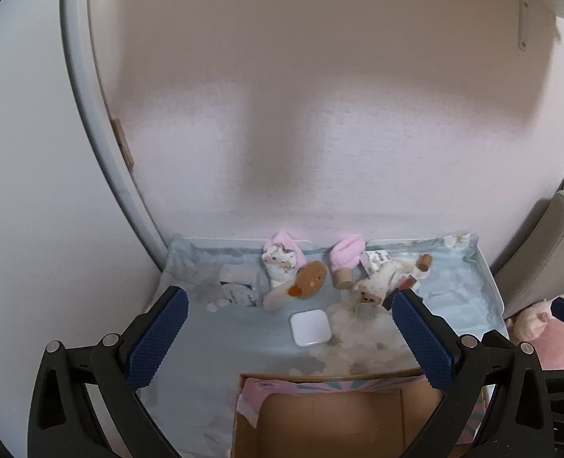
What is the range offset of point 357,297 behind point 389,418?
17.7 cm
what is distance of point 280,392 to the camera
31.4 cm
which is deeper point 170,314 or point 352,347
Point 352,347
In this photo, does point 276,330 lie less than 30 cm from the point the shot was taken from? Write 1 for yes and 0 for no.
0
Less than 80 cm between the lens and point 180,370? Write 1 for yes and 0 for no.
1
